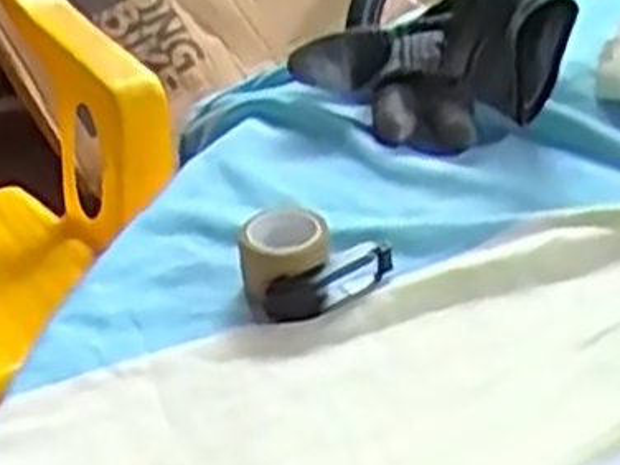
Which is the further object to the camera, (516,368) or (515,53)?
(515,53)

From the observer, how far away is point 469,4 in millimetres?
579

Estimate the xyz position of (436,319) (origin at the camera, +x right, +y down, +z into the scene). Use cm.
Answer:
(4.8, 3.3, 45.7)

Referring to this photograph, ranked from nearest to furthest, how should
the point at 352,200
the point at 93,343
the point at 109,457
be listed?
the point at 109,457 < the point at 93,343 < the point at 352,200

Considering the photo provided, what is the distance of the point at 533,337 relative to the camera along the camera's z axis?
0.45 m

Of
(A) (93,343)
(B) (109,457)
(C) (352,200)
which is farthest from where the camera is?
(C) (352,200)

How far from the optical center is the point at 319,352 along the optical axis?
44.6 centimetres

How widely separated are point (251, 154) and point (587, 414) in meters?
0.23

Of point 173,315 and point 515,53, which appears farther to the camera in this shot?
point 515,53

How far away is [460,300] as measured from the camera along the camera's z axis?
46.6 centimetres

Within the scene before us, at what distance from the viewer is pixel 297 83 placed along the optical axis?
0.60 metres

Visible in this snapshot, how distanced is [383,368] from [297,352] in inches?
1.38

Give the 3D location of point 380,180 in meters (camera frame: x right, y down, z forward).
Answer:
(0.032, -0.024, 0.547)

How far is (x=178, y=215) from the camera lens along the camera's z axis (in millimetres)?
531

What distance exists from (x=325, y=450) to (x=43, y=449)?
9.8 centimetres

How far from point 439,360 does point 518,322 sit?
3.9 centimetres

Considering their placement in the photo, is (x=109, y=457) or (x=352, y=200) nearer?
(x=109, y=457)

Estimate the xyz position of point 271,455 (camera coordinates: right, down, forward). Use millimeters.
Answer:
(-13, 75, 399)

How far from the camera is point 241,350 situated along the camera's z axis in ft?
1.48

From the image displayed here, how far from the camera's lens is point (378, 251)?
0.47m

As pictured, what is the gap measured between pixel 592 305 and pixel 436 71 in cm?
16.1

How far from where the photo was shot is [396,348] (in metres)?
0.44

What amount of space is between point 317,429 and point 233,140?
21.5cm
